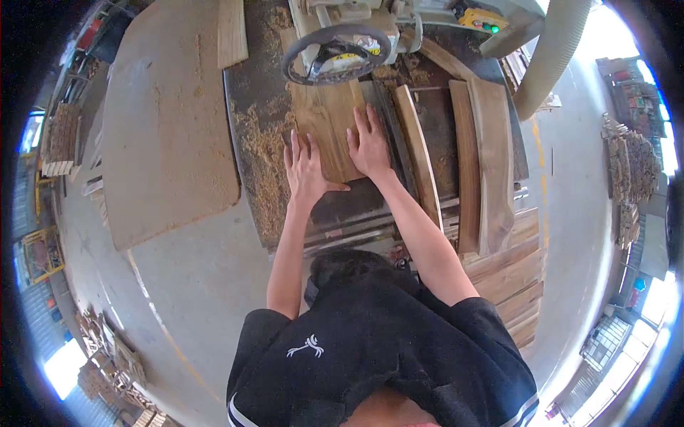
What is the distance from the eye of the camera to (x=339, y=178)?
0.520 m

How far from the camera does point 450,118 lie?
0.524 m

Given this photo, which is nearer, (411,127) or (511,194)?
(411,127)

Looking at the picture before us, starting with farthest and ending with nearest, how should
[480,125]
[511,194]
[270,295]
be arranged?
[511,194] → [480,125] → [270,295]

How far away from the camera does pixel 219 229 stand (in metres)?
1.684

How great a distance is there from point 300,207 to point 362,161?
17.4 centimetres

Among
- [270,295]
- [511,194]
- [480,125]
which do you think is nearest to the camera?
[270,295]

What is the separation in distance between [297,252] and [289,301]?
0.346 ft

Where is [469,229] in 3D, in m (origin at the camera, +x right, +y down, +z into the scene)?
(0.347, 0.015, 0.561)

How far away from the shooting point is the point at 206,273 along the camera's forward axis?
1678mm

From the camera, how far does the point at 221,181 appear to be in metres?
0.532

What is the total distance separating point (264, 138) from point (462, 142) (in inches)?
20.81

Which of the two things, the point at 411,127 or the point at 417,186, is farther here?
the point at 417,186

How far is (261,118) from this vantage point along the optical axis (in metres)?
0.490

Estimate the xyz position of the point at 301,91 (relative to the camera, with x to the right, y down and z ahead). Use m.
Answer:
(-0.119, -0.336, 0.469)

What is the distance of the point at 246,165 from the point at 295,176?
16.8 centimetres

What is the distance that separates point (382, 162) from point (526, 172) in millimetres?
576

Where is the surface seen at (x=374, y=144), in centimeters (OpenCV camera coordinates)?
(5.8, -18.2, 47.2)

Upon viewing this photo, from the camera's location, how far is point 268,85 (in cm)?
47.4

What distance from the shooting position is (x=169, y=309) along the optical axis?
5.631ft

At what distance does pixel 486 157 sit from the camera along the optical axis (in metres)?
0.482

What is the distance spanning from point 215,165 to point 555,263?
3000 mm
